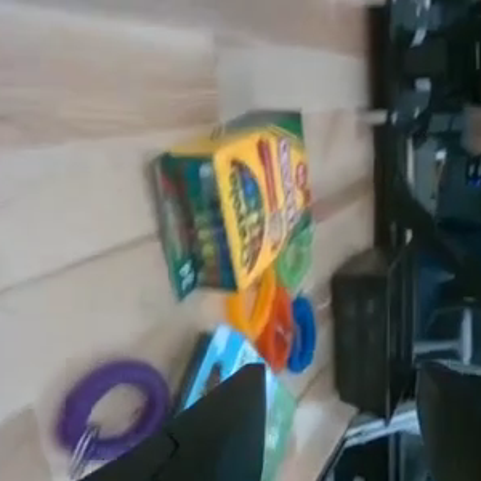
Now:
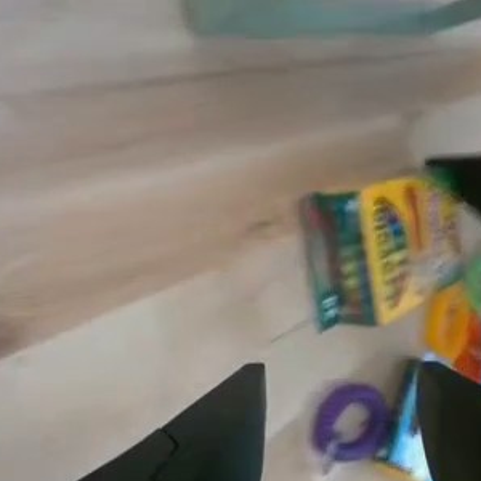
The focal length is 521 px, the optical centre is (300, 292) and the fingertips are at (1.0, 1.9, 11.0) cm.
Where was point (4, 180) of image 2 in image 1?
out of view
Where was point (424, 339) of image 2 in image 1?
[225, 311]
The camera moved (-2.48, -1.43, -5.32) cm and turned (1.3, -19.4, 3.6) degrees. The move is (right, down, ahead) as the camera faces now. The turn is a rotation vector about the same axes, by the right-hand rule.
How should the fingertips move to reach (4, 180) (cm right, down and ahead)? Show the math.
In image 1: out of view, so can't triangulate
Estimated depth ≈ 16.0 cm
Right of the camera = (x - centre x) · depth / focal length = (4 - 300) · 16.0 / 521 = -9.1 cm
Down from the camera = (y - centre y) · depth / focal length = (180 - 292) · 16.0 / 521 = -3.4 cm
Offset = (right, down, depth) - fingertips = (-9.1, -3.4, 16.0) - (1.0, 1.9, 11.0) = (-10.1, -5.3, 5.0) cm
Would the fingertips close on that exact spot? no
